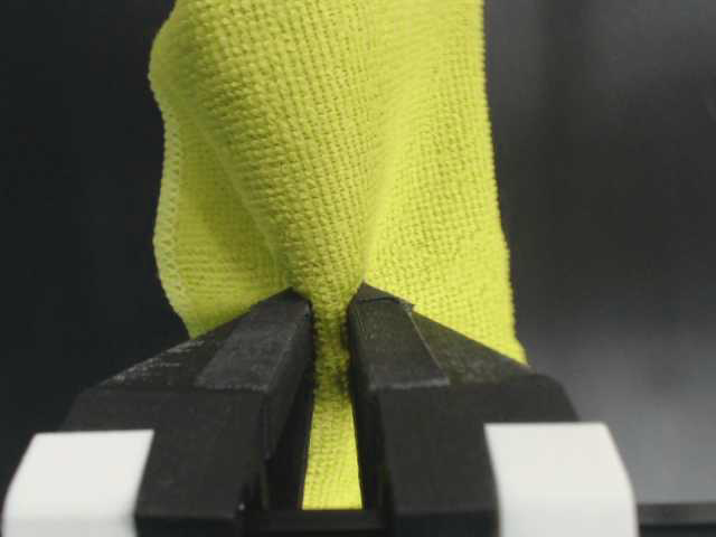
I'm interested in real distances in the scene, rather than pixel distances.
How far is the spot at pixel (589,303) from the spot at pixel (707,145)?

8.9 centimeters

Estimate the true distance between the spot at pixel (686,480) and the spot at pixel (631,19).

21.7 centimeters

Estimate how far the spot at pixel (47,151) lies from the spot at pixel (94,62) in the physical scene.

4.9 centimeters

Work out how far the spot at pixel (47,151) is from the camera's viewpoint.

34.4 centimeters

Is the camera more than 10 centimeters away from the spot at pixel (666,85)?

Yep

